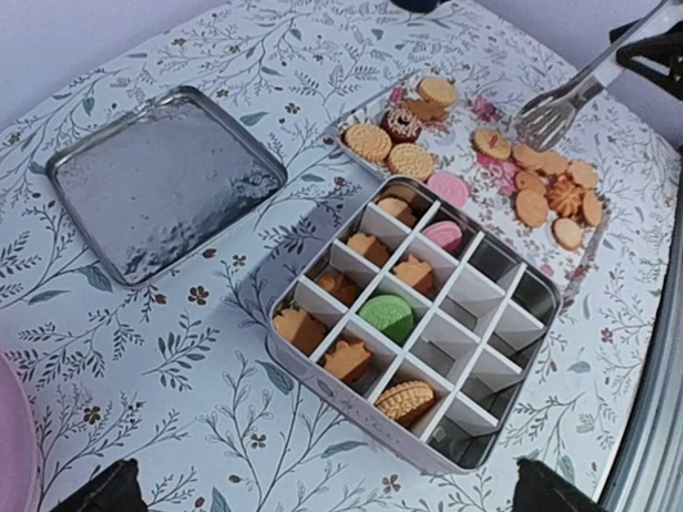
At what distance from the camera does point (113,93) appear?
1. 29.2 in 2. 50.4 in 3. 16.9 in 4. 9.8 in
-> 3
Depth estimate for point (582,450), please.
1. 6.3 in 2. 12.9 in
-> 2
So which is further, point (341,44) or point (0,62)?
1. point (341,44) 2. point (0,62)
-> 1
What's the distance between point (0,62) and point (386,14)?
1. 6.0 in 2. 39.0 in 3. 20.8 in 4. 11.1 in
-> 3
Estimate the distance from the camera to point (126,287).
1. 12.9 in 2. 28.2 in
-> 1
I need the actual distance from point (126,287) to point (113,93), not the on-screen one.
1. 9.8 in 2. 5.0 in
-> 1
depth of point (386,14)
1. 23.7 in 2. 12.0 in
-> 1
Could you estimate how far point (351,381) is from the camera?
1. 6.2 in 2. 3.1 in 3. 12.2 in
-> 3
